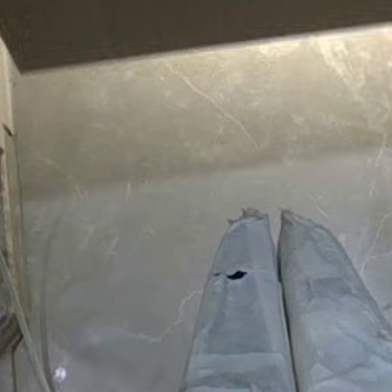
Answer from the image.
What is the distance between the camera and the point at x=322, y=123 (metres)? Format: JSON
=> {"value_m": 0.784}
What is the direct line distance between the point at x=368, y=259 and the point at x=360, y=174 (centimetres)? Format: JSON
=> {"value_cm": 9.2}
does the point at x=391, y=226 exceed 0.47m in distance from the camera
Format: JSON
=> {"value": true}
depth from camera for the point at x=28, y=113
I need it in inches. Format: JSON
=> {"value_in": 30.8}
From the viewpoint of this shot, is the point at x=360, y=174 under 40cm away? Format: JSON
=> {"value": false}
